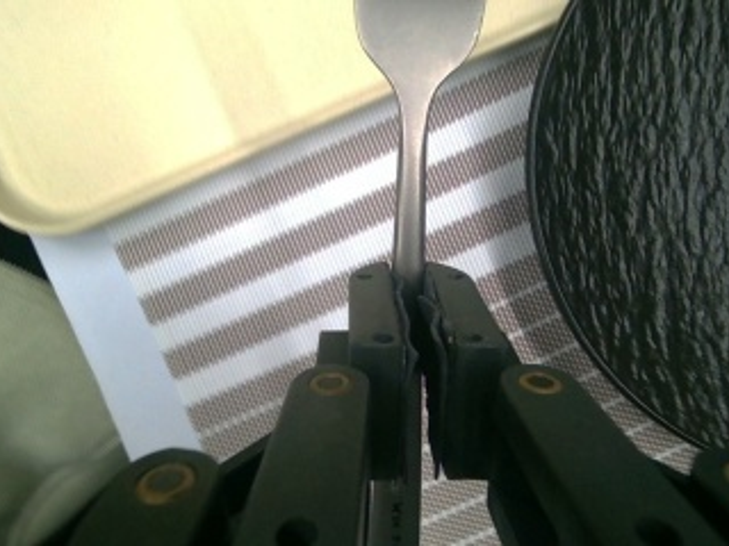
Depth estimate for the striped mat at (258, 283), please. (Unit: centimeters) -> Roughly 19cm from the viewpoint.
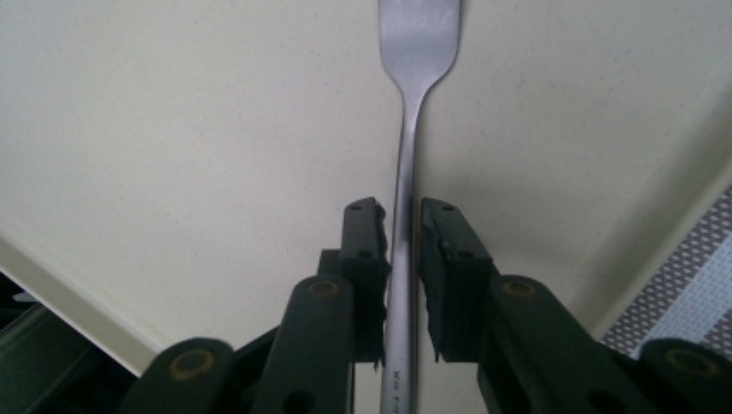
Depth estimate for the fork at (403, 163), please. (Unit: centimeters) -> Roughly 12cm from the viewpoint.
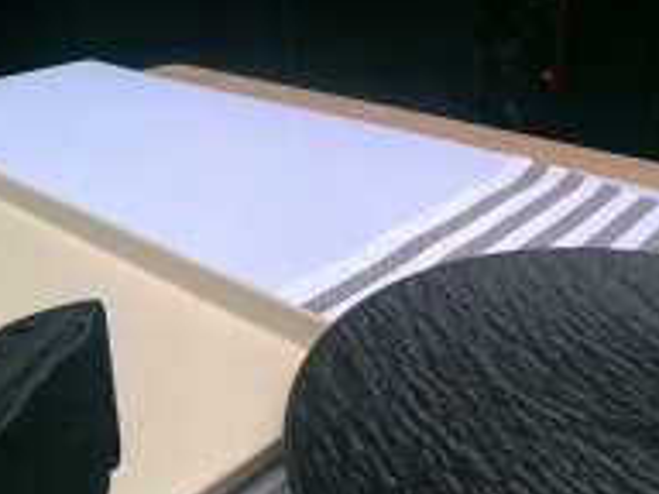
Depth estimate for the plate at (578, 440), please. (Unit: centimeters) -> Roughly 22cm from the viewpoint.
